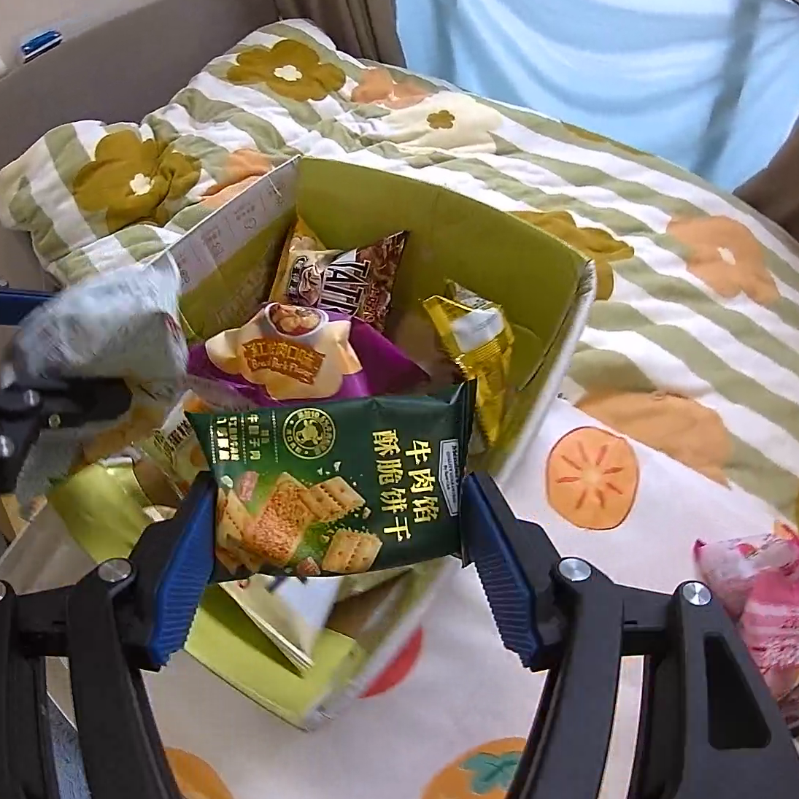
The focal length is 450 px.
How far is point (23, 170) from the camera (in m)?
0.69
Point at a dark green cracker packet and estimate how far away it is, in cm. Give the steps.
Pixel: (339, 482)
Opposite edges: (330, 401), (350, 572)
Size in pixels = √((350 - 330)² + (572 - 401)²) = 172 px
Physical size ≈ 4.4 cm
Distance = focal length × physical size / size in pixels = 450 × 4.4 / 172 = 11.5 cm
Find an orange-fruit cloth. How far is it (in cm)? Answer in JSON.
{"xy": [595, 475], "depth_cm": 27.9}
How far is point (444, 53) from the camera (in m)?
1.13
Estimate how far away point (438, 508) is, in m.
0.11
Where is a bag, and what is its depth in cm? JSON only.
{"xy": [106, 336], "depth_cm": 14.9}
